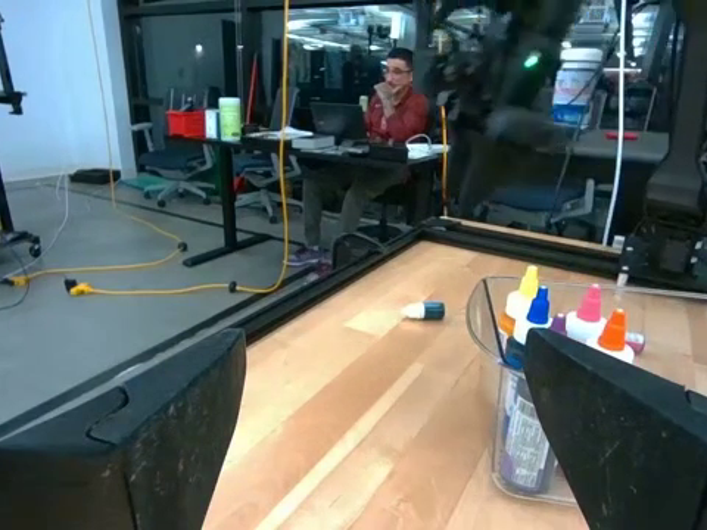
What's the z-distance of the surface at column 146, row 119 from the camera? About 184.9 inches.
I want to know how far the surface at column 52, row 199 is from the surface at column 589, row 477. About 193.9 inches.
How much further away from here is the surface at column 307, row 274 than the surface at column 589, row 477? About 111.3 inches.
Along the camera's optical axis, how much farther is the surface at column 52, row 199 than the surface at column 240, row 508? About 151.8 inches.
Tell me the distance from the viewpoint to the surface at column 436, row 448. About 13.9 inches.
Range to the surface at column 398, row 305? About 23.0 inches.
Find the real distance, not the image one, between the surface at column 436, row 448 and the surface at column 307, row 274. About 101.7 inches.
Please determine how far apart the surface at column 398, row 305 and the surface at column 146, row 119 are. About 191.3 inches.
